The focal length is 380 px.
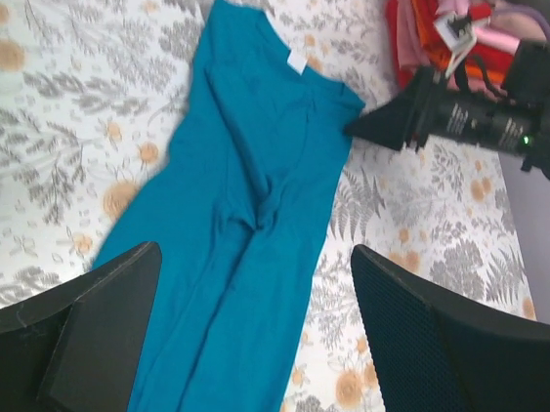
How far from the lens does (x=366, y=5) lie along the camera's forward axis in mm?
625

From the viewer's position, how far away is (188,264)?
363 millimetres

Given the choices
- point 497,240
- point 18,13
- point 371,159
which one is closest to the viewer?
point 18,13

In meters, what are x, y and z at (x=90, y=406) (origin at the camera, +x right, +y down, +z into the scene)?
(-0.044, 0.048, 0.089)

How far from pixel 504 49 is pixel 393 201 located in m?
0.259

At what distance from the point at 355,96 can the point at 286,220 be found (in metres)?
0.222

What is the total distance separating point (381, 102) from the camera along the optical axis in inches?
23.33

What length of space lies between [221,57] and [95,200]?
0.216 metres

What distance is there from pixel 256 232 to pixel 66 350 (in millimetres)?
331

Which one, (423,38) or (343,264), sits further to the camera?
(423,38)

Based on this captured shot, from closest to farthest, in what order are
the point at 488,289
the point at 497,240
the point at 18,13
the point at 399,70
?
the point at 18,13
the point at 399,70
the point at 488,289
the point at 497,240

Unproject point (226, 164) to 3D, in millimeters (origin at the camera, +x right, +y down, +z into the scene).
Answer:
(-52, -44, 408)

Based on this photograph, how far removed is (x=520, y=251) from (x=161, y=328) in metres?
0.703

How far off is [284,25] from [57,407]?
0.520 metres

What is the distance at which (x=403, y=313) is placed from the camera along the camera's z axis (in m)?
0.097

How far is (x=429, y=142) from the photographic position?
2.116 feet

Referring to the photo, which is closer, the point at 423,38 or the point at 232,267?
the point at 232,267

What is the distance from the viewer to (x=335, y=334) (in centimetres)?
45.1

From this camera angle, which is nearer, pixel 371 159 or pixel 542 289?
pixel 371 159

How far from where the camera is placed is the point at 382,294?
0.373 feet

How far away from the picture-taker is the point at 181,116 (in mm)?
395

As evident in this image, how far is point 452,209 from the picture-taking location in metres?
0.645

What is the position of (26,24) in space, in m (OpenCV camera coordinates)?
(-0.221, -0.161, 0.326)
